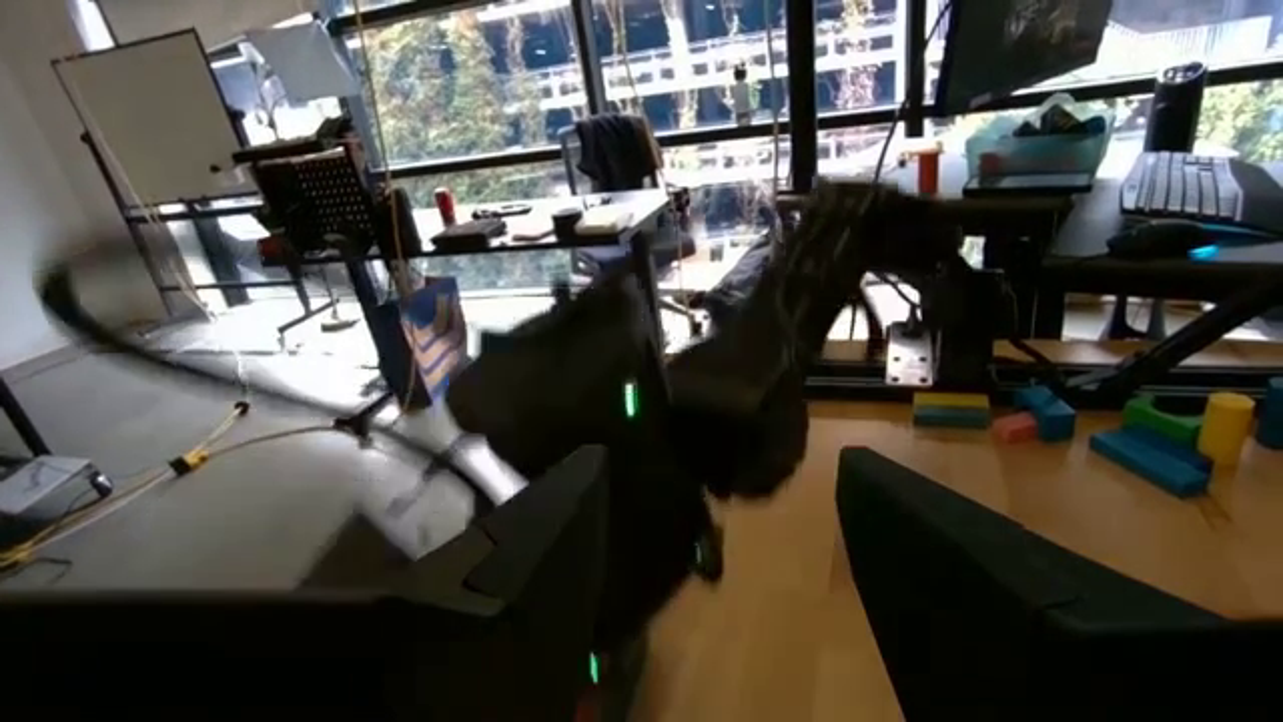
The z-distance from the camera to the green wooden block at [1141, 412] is 61.5 cm.
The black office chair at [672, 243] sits 309.6 cm from the camera.
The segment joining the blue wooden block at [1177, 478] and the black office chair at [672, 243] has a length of 266.3 cm.
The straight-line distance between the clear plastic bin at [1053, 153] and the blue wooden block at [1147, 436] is 52.7 cm.
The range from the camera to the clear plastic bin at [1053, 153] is 94.4 cm.
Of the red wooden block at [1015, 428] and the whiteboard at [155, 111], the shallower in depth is the red wooden block.
